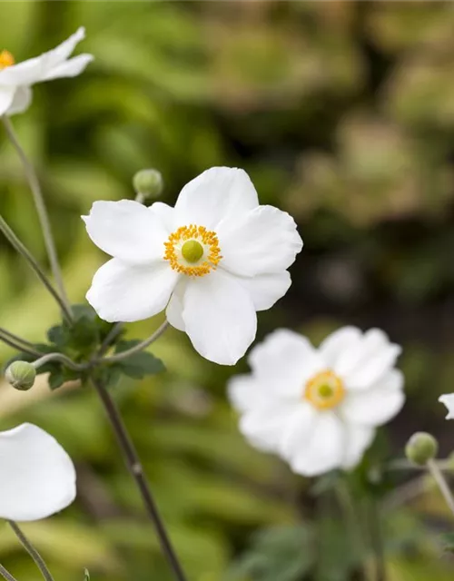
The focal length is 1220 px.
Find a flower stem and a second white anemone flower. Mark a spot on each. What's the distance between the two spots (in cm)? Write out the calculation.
Flower stem: at (137, 347), depth ≈ 39.7 cm
Second white anemone flower: at (194, 261), depth ≈ 39.0 cm
Difference in the image plane ≈ 3.3 cm
Depth difference = 39.7 − 39.0 = 0.7 cm
Total distance = √(difference in the image plane² + depth difference²) = √(3.3² + 0.7²) = 3.4 cm
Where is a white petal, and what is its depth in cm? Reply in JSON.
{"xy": [219, 317], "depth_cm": 38.7}
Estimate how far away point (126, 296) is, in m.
0.385
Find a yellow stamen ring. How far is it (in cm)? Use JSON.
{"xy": [192, 251], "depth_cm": 38.5}
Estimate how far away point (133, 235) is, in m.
0.391
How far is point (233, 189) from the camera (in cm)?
39.1
